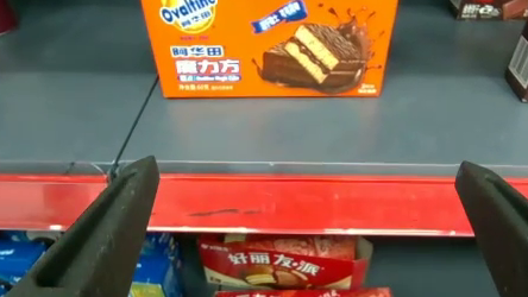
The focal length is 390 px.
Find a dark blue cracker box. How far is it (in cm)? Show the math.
Pixel: (2, 259)
Edge pixels: (5, 282), (7, 241)
Size in pixels = √((7 - 5)² + (282 - 241)²) = 41 px
Actual size ≈ 5.7 cm
Depth = focal length · actual size / size in pixels = 390 · 5.7 / 41 = 54.2 cm
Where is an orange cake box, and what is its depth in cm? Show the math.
Pixel: (262, 33)
Edge pixels: (149, 33), (390, 33)
Size in pixels = 390 - 149 = 241 px
Actual size ≈ 18.1 cm
Depth = focal length · actual size / size in pixels = 390 · 18.1 / 241 = 29.3 cm
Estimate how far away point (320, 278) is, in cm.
60.3
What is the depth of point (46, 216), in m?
0.27
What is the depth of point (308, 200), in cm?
26.2
